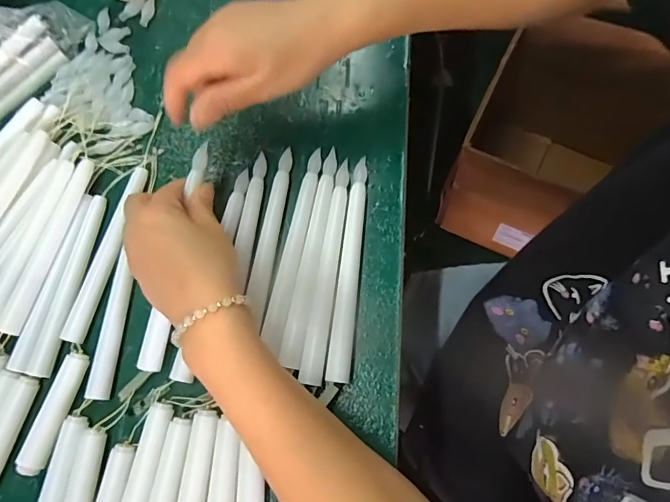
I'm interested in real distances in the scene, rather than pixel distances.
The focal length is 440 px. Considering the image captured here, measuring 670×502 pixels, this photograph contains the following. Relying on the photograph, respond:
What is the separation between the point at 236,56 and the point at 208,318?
16.4 cm

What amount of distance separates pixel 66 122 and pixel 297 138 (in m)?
0.205

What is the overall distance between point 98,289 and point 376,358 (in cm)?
22.9

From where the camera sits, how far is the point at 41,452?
312mm

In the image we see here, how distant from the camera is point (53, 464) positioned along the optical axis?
30.4 cm

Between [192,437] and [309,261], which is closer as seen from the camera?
[192,437]

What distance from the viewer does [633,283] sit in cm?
27.3

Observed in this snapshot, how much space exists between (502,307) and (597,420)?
0.172 meters

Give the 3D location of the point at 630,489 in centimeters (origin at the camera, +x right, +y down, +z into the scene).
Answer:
(14.6, 11.8, 21.6)

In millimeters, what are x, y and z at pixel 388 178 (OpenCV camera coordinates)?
(42, -56, 355)

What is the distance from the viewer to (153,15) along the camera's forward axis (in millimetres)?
421

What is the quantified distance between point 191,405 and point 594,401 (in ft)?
0.886

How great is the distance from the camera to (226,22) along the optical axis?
28.0 centimetres

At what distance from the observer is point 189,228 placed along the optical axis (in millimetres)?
278

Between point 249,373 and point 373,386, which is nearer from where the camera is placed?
point 249,373

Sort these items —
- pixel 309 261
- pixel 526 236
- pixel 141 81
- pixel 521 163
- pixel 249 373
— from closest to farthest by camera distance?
pixel 249 373 → pixel 309 261 → pixel 141 81 → pixel 521 163 → pixel 526 236

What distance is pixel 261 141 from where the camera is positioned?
37.8 centimetres

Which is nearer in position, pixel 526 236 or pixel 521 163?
pixel 521 163

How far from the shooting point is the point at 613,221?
0.313 meters

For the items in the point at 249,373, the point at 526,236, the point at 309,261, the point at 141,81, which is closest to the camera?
the point at 249,373

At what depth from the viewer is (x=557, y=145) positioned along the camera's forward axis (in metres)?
0.665

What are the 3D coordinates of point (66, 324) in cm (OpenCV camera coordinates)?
(-20.7, 5.7, 33.5)

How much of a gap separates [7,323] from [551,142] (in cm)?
69.0
